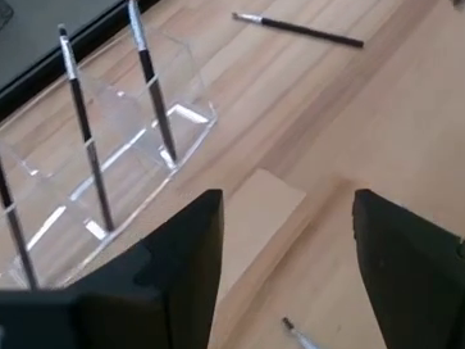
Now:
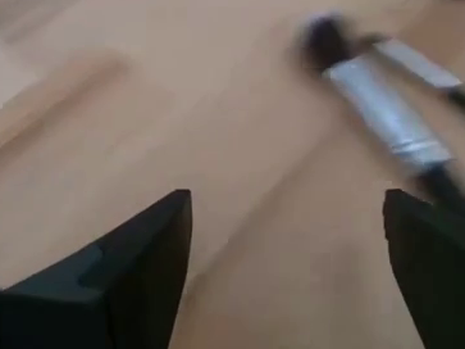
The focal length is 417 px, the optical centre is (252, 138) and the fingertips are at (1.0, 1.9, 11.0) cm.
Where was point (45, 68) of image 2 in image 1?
[306, 188]
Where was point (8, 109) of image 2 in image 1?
[292, 218]
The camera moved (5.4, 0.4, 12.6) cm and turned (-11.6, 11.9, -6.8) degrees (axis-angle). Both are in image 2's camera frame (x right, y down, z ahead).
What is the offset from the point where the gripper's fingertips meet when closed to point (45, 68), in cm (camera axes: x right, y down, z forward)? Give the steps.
Same point in image 1: (306, 188)
Lens distortion: small
With the camera's turn undone = (306, 188) rotated by (11.6, -11.9, 6.8) degrees = (218, 104)
Parallax in x = 218 - 45 = 173 px
Pixels from centre = 218 - 252 = -34 px
Depth = (focal length * move right - pixels from centre * move ahead) / parallax = (417 * 5.4 - (-34) * 12.6) / 173 = (2251.8 - (-428.4)) / 173 = 2680.2 / 173 = 15.5 cm
Right of the camera = (x - centre x) * depth / focal length = (45 - 252) * 15.5 / 417 = -7.7 cm
Down from the camera = (y - centre y) * depth / focal length = (68 - 138) * 15.5 / 417 = -2.6 cm
Offset = (right, down, depth) - fingertips = (-7.7, -2.6, 15.5) - (1.0, 1.9, 11.0) = (-8.7, -4.5, 4.5) cm
Between the fingers? no
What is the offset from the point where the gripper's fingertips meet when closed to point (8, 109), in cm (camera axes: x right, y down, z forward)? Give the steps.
Same point in image 1: (292, 218)
Lens distortion: small
With the camera's turn undone = (292, 218) rotated by (11.6, -11.9, 6.8) degrees = (200, 132)
Parallax in x = 200 - 8 = 192 px
Pixels from centre = 200 - 252 = -52 px
Depth = (focal length * move right - pixels from centre * move ahead) / parallax = (417 * 5.4 - (-52) * 12.6) / 192 = (2251.8 - (-655.2)) / 192 = 2907 / 192 = 15.1 cm
Right of the camera = (x - centre x) * depth / focal length = (8 - 252) * 15.1 / 417 = -8.8 cm
Down from the camera = (y - centre y) * depth / focal length = (109 - 138) * 15.1 / 417 = -1.1 cm
Offset = (right, down, depth) - fingertips = (-8.8, -1.1, 15.1) - (1.0, 1.9, 11.0) = (-9.8, -3.0, 4.1) cm
Between the fingers? no
